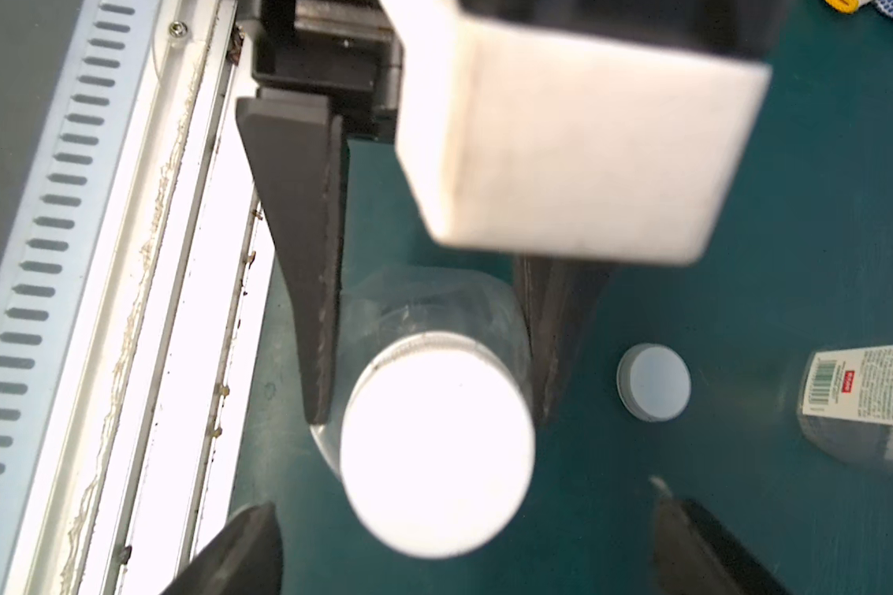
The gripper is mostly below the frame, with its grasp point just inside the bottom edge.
Exercise: find the lateral displacement from the fingertips to the white cap at (x=436, y=456). In mm, please.
left 5 mm
Camera distance of the white cap at (x=436, y=456)? In mm, please.
104 mm
Left/right offset of the loose cap at (x=653, y=381) with respect to the end effector? In mm, please.
right 110 mm
Up or down from the gripper's aim in the wrist cam: how far to the white cap at (x=436, y=456)? In mm, please.
up 6 mm
What forward advance puts the fingertips level with the loose cap at (x=653, y=381)? In mm, please.
178 mm
